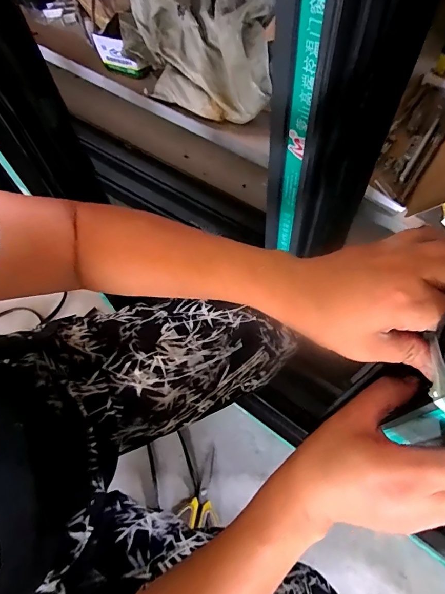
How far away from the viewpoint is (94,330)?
547 millimetres

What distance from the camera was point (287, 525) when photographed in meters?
0.270

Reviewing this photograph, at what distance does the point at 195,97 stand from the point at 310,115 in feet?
1.983

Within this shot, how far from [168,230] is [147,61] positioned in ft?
2.642

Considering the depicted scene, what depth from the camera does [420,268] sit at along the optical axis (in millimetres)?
206

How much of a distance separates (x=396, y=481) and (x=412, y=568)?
1.928 ft

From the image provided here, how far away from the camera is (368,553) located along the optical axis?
66.2 centimetres

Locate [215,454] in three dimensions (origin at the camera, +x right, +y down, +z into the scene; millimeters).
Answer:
(-5, 293, 748)

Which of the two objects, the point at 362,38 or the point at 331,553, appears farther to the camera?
the point at 331,553

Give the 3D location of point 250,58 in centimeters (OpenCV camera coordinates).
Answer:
(5.9, -49.1, 70.7)

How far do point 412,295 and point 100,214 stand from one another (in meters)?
0.261

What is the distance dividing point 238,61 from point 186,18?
0.518 feet

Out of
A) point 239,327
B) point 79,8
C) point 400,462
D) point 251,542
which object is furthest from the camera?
point 79,8

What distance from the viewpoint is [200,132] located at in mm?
888

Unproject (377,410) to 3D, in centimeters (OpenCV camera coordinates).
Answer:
(11.3, 8.0, 26.0)

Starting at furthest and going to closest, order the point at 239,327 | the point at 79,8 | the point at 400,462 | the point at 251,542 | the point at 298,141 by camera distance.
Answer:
the point at 79,8, the point at 239,327, the point at 298,141, the point at 251,542, the point at 400,462

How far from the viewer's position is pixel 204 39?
75.3 cm

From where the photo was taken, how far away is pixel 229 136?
2.760 ft

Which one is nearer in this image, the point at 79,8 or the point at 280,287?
the point at 280,287

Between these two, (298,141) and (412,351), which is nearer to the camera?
(412,351)

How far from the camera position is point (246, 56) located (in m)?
0.708

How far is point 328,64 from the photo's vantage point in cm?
29.2

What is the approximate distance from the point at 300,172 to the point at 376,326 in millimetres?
254
